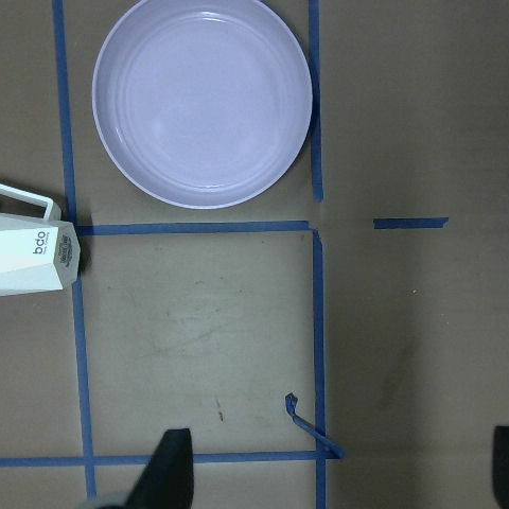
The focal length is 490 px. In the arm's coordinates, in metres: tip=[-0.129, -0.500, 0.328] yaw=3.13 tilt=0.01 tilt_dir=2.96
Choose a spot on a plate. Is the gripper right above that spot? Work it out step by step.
Plate: pixel (202, 82)
Going straight down, the gripper lands at: (315, 277)
Offset right in the picture ≈ -0.106 m
Offset up in the picture ≈ 0.189 m
Picture right, in the arm's axes = (cos(yaw), sin(yaw)) = (cos(3.13), sin(3.13)) = (-1.000, 0.012)
Picture up, in the arm's axes = (-sin(yaw), cos(yaw)) = (-0.012, -1.000)
Move = offset right × picture right + offset up × picture up = -0.106 × (-1.000, 0.012) + 0.189 × (-0.012, -1.000) = (0.104, -0.190) m
Goal = tip + move = (-0.129, -0.500) + (0.104, -0.190) = (-0.025, -0.690) m
Distance to move = √(0.104² + (-0.190)²) = 0.217 m
Lined up (within 0.02 m)? 0.217 ≥ 0.02, so no
